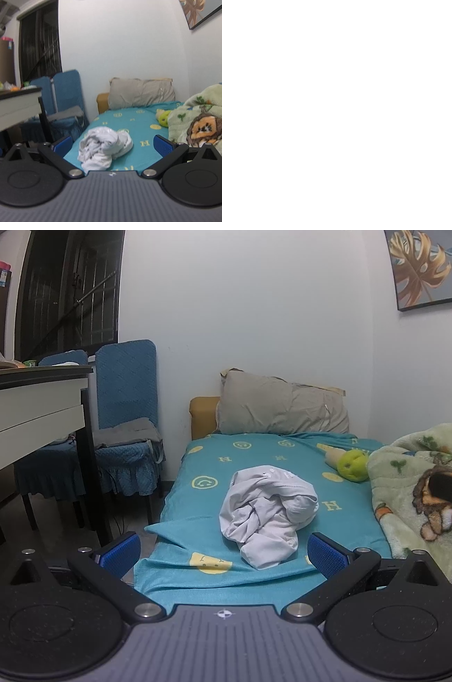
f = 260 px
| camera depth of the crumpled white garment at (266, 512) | 0.435 meters |
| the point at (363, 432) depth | 1.509 meters |
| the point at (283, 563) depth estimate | 0.390 meters |
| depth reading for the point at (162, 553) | 0.449 meters |
